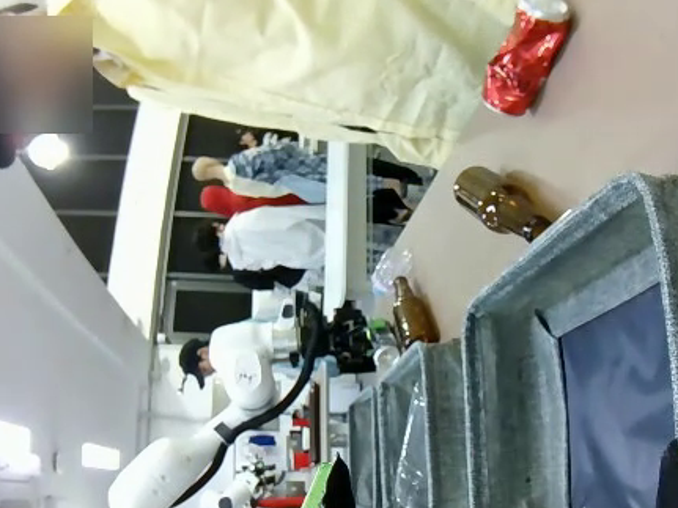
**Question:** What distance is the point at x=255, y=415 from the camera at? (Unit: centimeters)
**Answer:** roughly 103.6 cm

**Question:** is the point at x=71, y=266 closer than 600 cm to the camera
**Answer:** yes

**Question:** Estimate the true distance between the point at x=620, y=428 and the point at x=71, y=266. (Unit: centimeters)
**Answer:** roughly 421.2 cm

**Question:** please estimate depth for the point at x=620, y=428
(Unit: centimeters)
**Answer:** roughly 36.6 cm

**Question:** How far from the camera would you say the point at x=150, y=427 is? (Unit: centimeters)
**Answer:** roughly 563.0 cm

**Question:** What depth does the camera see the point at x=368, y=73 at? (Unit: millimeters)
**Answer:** roughly 750 mm

